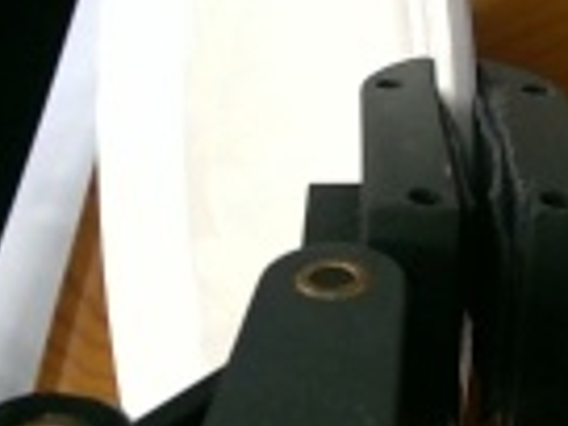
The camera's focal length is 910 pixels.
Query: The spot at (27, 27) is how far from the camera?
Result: 124.7 centimetres
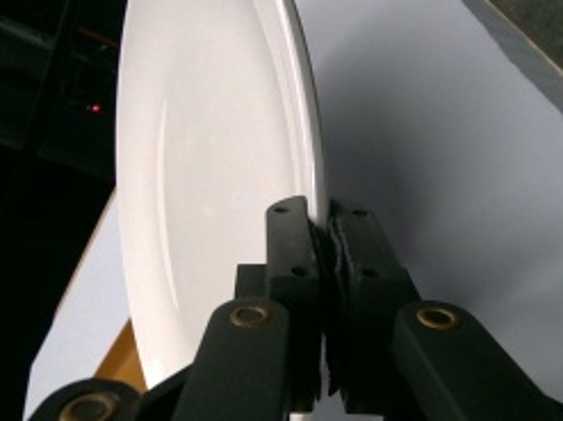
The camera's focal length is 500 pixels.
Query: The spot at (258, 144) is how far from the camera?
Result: 17.0 centimetres
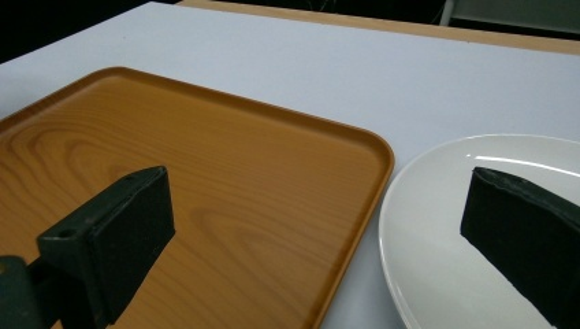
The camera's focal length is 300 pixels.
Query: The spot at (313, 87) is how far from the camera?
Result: 32.4 centimetres
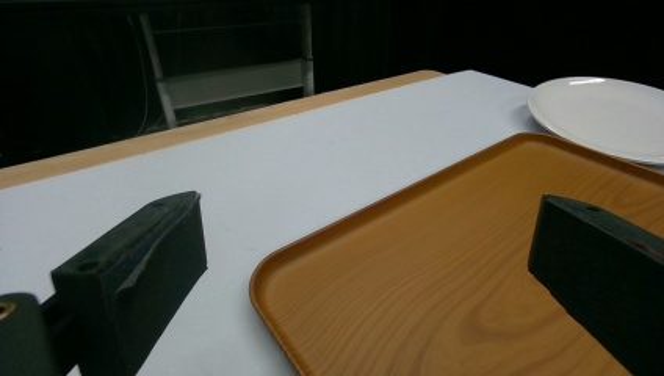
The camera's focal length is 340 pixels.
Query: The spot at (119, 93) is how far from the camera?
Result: 142.4 centimetres
